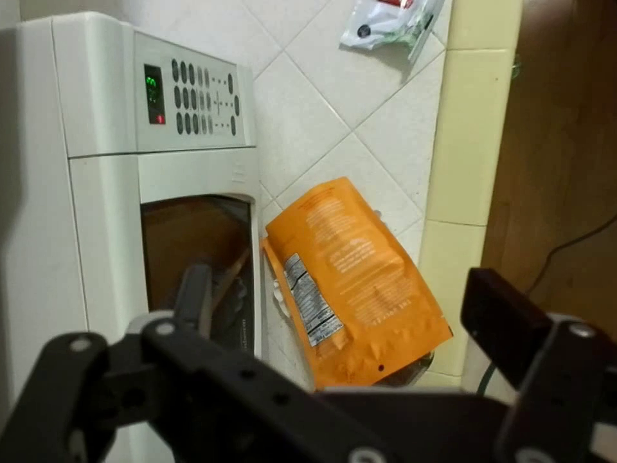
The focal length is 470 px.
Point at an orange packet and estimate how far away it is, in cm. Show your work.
Position in the image: (366, 314)
Opposite edges: (296, 200), (391, 373)
Size in pixels = sqrt((391 - 296)^2 + (373 - 200)^2) = 197 px
True size: about 17.8 cm
Distance from the camera = focal length * true size / size in pixels = 470 * 17.8 / 197 = 42.5 cm
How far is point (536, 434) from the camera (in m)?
0.07
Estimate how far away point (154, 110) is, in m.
0.32
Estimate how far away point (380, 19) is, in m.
0.43
